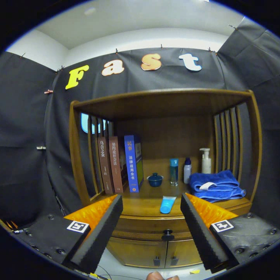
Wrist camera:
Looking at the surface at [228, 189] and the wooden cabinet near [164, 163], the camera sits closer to the surface at [228, 189].
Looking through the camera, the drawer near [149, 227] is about 28.1 cm away.
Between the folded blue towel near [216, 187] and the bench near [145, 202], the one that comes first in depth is the folded blue towel.
